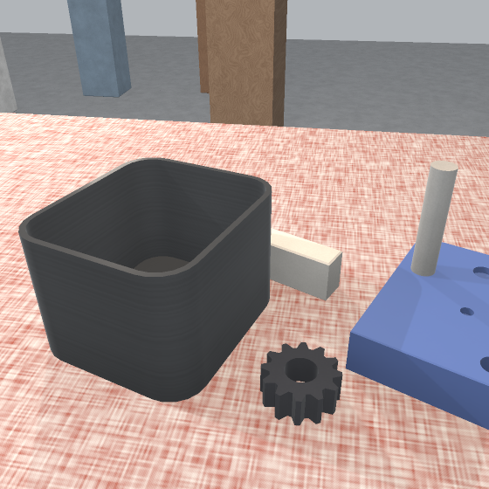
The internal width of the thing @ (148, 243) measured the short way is 0.075 m.
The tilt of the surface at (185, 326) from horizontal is 90°.
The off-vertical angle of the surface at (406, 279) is 90°.
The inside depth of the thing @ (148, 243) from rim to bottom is 0.058 m.
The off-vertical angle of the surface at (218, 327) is 0°.
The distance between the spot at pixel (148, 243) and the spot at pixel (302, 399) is 0.135 m.
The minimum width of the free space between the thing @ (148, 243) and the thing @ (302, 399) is 0.020 m.
